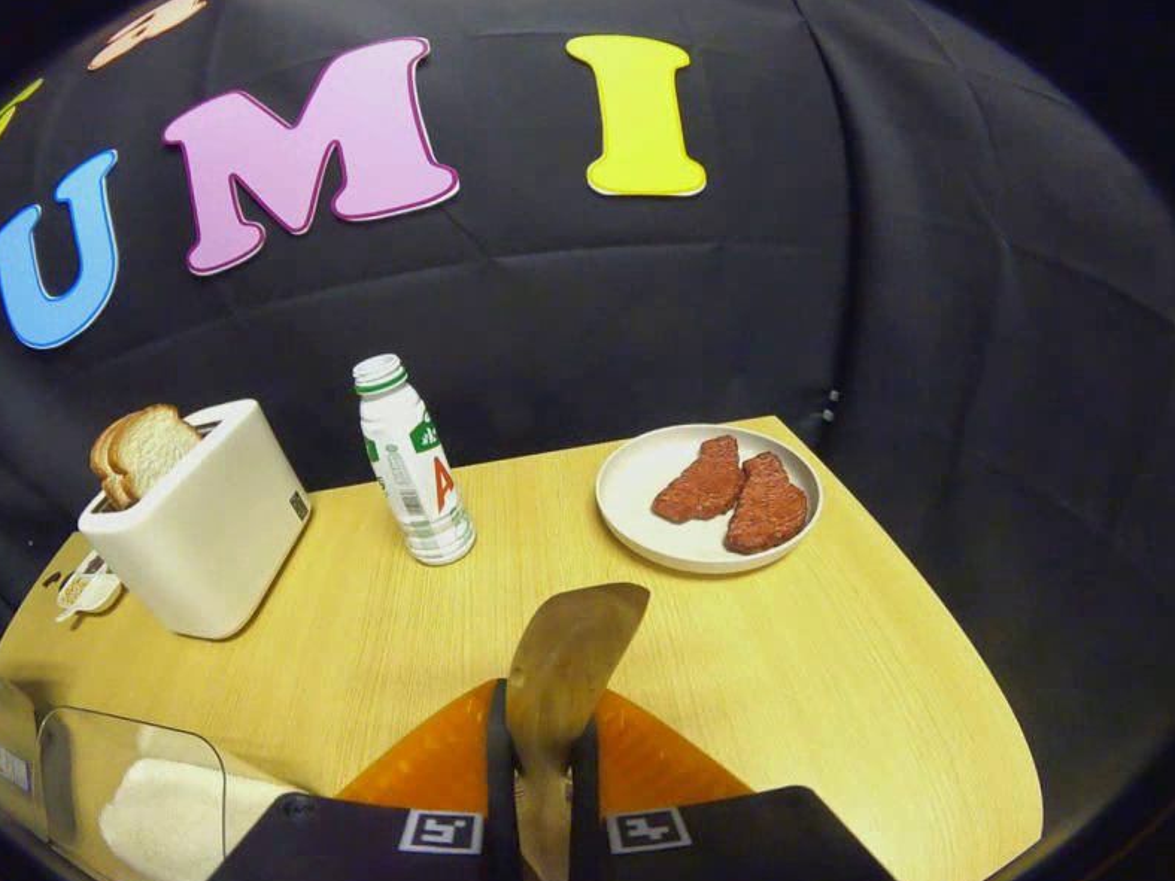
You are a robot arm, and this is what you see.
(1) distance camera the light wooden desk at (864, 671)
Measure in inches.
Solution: 9.3 inches
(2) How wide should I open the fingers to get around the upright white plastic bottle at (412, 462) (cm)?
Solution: 5.9 centimetres
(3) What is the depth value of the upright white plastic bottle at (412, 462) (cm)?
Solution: 35.9 centimetres
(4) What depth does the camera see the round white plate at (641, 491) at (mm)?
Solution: 441 millimetres
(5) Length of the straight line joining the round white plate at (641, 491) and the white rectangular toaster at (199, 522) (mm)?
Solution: 401 millimetres
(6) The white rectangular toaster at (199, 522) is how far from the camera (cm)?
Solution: 33.0 centimetres
